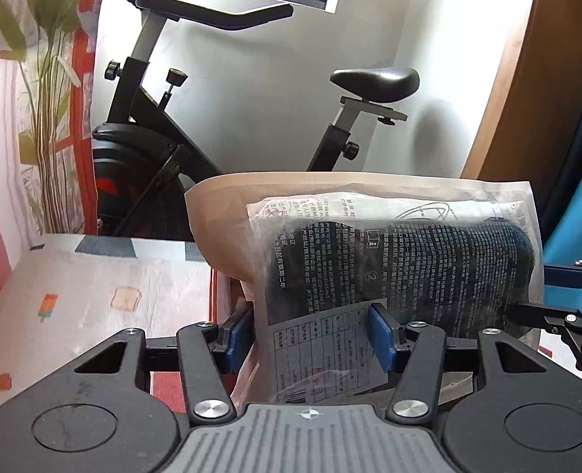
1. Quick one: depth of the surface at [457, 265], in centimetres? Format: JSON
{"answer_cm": 16.5}
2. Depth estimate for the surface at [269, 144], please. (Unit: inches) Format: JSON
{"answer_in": 45.8}
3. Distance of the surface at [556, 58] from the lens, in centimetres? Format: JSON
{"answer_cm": 51.6}
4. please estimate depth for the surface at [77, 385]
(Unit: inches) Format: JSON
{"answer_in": 2.4}
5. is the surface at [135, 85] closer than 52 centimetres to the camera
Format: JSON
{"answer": false}
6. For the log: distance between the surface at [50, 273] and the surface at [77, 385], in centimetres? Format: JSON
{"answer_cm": 45.8}
